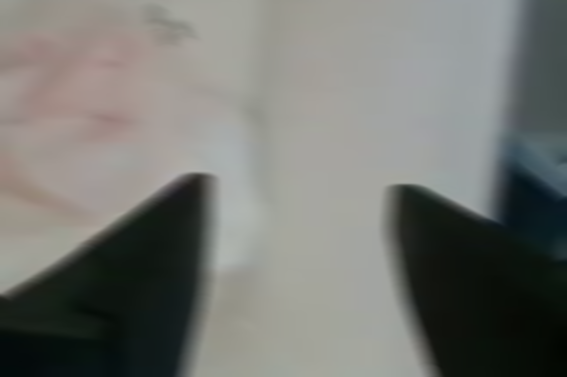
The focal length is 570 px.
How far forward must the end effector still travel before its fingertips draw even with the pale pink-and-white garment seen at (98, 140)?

21.4 cm

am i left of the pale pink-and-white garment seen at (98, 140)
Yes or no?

no

